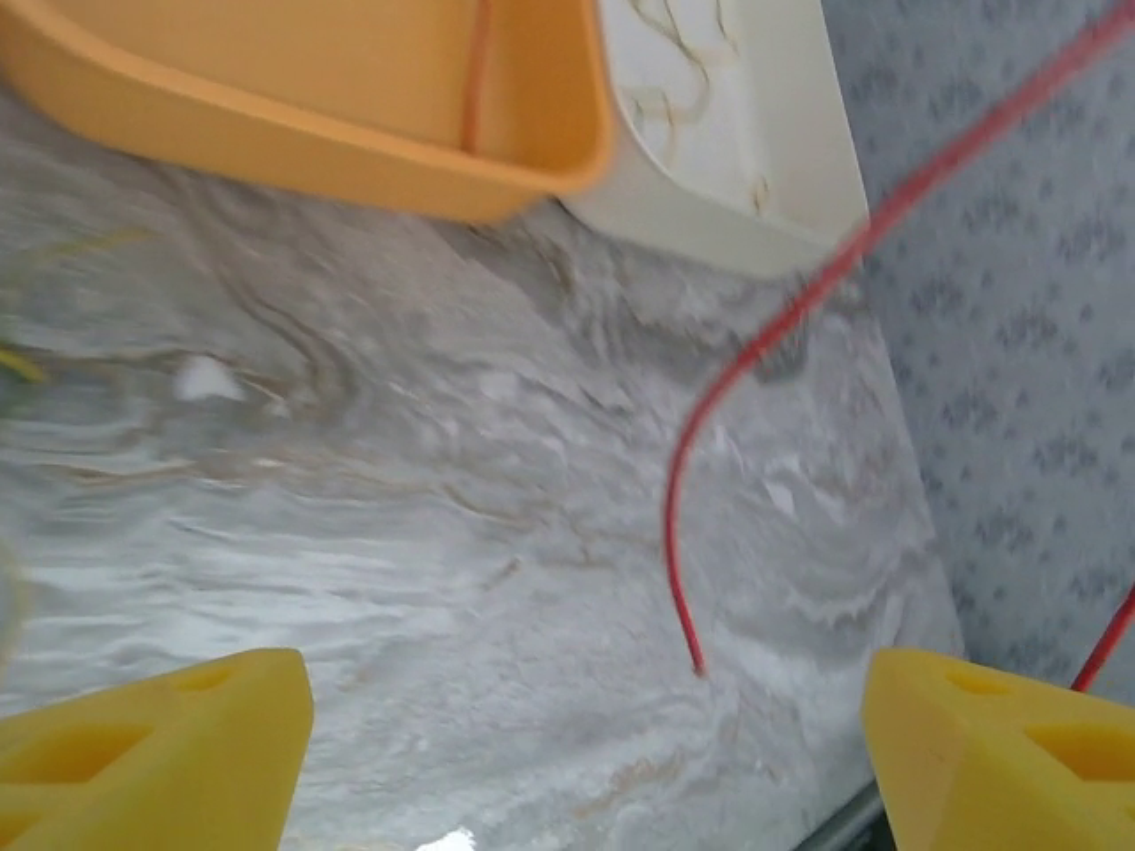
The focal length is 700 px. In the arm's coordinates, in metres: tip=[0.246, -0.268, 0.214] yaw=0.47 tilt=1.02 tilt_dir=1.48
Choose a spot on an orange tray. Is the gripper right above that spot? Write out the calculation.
Orange tray: at (332, 98)
Going straight down, the gripper lands at: (204, 685)
Gap right in the image ≈ 0.007 m
Gap up in the image ≈ 0.254 m
Image right, in the arm's axes = (cos(yaw), sin(yaw)) = (cos(0.47), sin(0.47)) = (0.892, 0.453)
Image up, in the arm's axes = (-sin(yaw), cos(yaw)) = (-0.453, 0.892)
Move = gap right × image right + gap up × image up = 0.007 × (0.892, 0.453) + 0.254 × (-0.453, 0.892) = (-0.109, 0.230) m
Target = tip + move = (0.246, -0.268) + (-0.109, 0.230) = (0.137, -0.038) m
Distance to move = √((-0.109)² + 0.230²) = 0.255 m
Lined up (within 0.02 m)? 0.255 ≥ 0.02, so no
